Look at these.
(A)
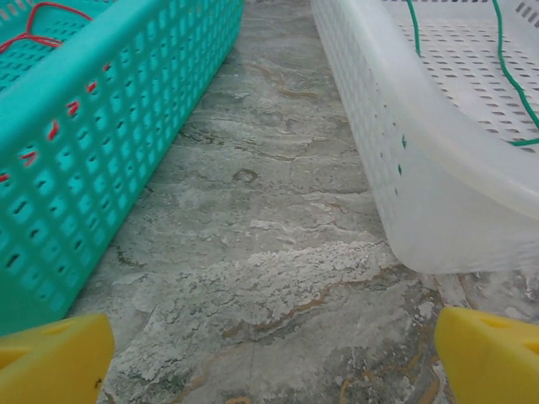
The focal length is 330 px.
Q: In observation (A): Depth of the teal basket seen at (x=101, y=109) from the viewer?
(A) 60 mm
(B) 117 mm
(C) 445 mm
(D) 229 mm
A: (B) 117 mm
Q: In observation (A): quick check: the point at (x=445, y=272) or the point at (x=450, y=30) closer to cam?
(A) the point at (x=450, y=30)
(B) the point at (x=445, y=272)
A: (B) the point at (x=445, y=272)
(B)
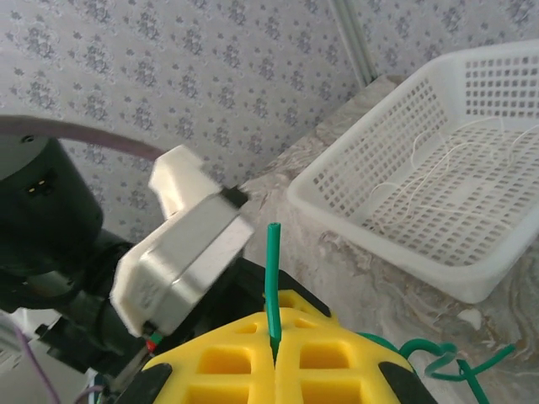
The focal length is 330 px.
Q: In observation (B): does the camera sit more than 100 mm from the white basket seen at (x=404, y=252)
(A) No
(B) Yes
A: (B) Yes
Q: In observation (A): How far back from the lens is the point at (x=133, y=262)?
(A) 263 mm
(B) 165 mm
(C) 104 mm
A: (B) 165 mm
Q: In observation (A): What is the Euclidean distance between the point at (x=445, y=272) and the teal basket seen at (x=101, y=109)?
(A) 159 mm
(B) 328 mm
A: (A) 159 mm
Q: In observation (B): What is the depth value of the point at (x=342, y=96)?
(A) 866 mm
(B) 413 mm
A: (A) 866 mm
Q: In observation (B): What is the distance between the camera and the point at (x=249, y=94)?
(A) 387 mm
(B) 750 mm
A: (B) 750 mm
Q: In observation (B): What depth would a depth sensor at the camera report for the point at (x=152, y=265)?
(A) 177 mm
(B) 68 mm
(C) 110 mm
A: (C) 110 mm
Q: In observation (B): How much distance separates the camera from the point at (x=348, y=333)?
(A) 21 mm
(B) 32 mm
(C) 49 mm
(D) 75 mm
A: (D) 75 mm
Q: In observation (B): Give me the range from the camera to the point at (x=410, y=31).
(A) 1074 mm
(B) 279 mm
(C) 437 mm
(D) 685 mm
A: (D) 685 mm
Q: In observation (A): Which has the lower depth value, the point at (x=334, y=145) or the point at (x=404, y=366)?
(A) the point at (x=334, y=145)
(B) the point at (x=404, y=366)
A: (B) the point at (x=404, y=366)
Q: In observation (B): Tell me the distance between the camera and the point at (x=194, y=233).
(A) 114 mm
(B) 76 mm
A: (A) 114 mm
